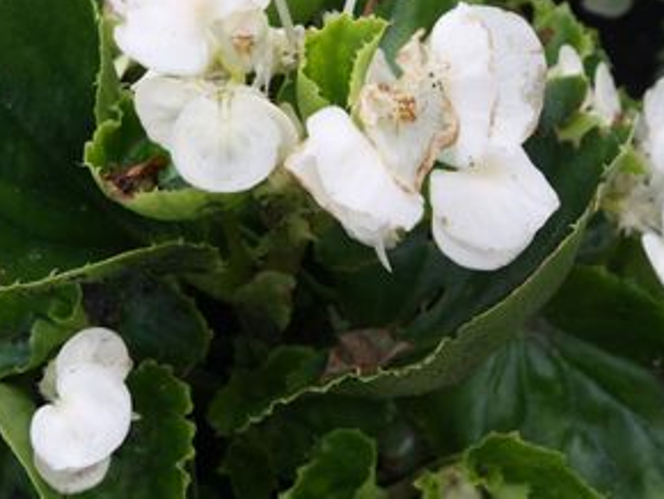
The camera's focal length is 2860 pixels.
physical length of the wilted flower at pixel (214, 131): 29 mm.
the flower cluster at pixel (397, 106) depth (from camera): 496 mm.
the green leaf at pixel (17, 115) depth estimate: 572 mm.
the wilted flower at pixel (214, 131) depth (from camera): 505 mm.
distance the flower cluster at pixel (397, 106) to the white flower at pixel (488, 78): 18 mm.
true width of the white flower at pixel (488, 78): 25 mm.
